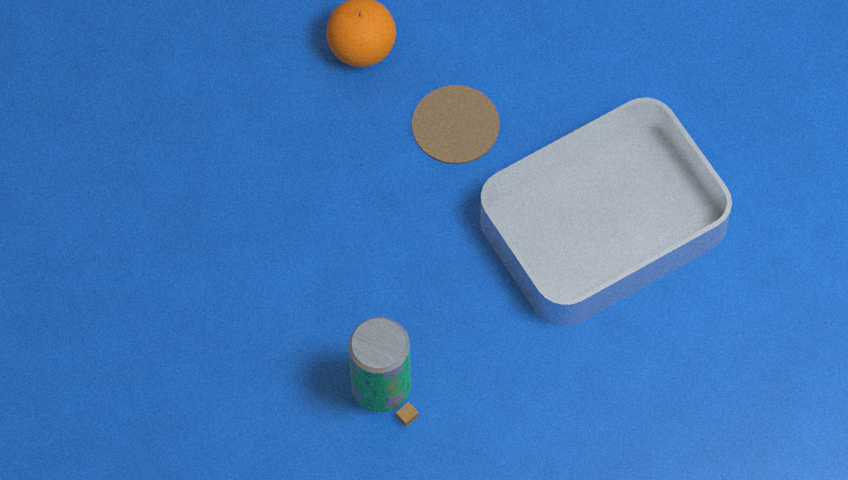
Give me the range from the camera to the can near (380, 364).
2.84 m

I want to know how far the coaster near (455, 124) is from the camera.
3.10 m

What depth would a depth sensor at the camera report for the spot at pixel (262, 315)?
3.00 m

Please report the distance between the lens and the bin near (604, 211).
3.05 m

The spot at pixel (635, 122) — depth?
3.08 m

